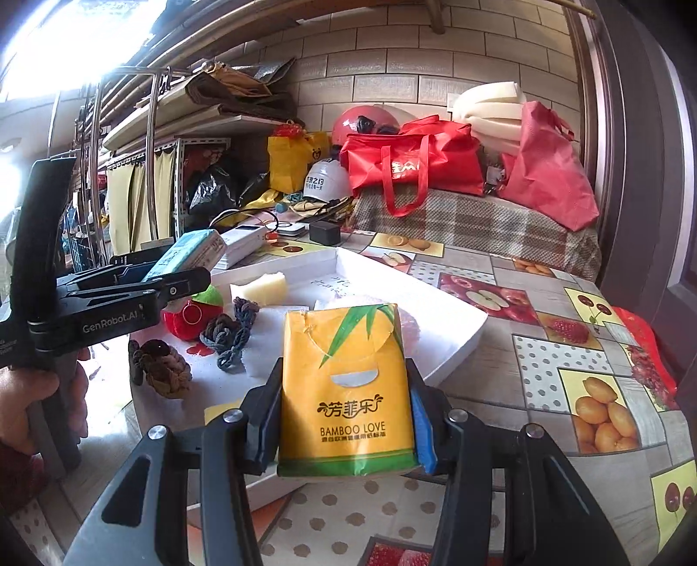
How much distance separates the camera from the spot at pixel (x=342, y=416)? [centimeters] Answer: 8.8 cm, roughly.
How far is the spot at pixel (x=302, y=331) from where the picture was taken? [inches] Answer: Its depth is about 4.4 in.
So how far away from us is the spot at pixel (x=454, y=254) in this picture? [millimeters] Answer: It's 531 mm away.
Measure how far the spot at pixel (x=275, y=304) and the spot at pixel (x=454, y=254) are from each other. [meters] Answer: About 0.404 m.
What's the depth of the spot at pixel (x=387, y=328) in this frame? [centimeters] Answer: I'd estimate 10.9 cm.
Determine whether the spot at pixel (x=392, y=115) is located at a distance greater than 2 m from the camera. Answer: No.
